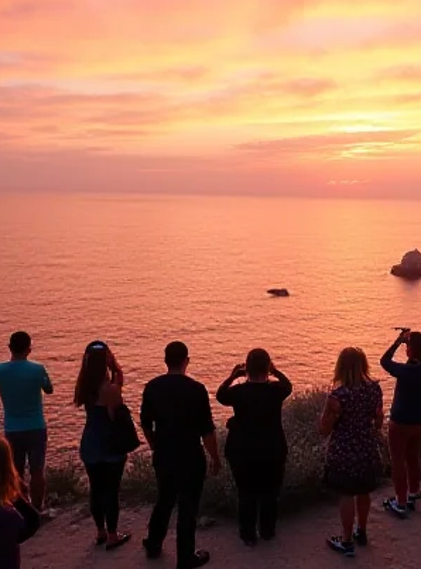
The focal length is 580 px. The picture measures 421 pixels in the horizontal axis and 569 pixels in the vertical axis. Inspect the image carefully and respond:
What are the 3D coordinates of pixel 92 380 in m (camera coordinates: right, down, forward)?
(-1.50, 1.25, 7.75)

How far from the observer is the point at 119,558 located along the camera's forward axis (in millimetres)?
8130

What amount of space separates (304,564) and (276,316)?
1712 inches

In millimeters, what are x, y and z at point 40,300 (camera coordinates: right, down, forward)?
(-15152, 1475, 54831)

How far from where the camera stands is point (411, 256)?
76.6m

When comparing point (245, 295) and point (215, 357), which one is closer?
point (215, 357)

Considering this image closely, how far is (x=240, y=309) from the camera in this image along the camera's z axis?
53.3 metres

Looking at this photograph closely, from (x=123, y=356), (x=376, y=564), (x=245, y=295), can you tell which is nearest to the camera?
(x=376, y=564)

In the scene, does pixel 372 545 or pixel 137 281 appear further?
pixel 137 281

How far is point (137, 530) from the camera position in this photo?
9.15 m

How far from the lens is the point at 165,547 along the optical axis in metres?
8.25

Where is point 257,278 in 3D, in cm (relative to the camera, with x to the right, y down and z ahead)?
(623, -64, 7485)

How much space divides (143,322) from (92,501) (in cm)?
3876

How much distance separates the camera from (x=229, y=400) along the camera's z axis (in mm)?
7282

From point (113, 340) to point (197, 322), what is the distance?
8.43 metres

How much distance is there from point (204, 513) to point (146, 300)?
1899 inches

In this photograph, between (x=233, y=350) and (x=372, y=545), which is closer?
(x=372, y=545)

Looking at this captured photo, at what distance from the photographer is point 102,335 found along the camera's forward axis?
136 feet

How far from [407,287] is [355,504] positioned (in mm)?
63321

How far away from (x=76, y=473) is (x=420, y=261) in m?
70.7

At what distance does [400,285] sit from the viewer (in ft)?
226

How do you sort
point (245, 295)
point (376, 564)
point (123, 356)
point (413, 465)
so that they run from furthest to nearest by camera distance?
point (245, 295) > point (123, 356) > point (413, 465) > point (376, 564)

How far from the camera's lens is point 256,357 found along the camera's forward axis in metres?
7.03
